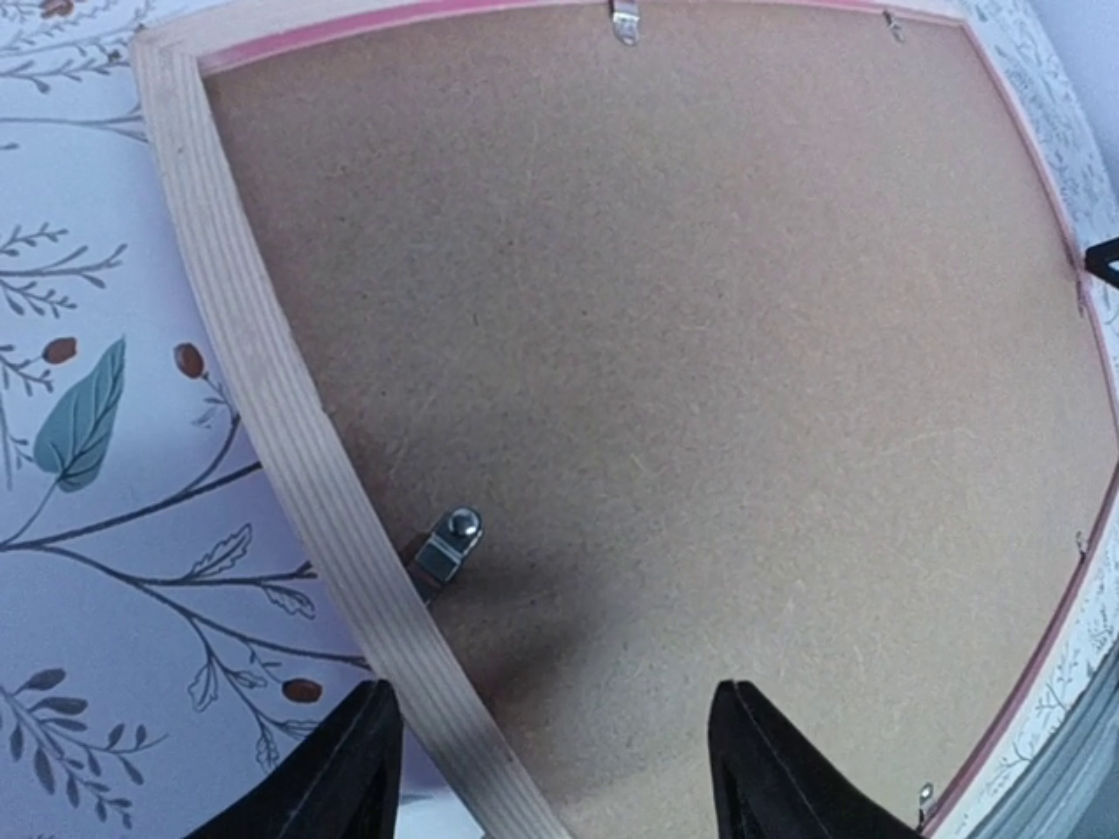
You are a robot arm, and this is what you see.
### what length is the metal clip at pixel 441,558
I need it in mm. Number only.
20

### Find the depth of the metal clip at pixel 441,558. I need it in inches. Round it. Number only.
5

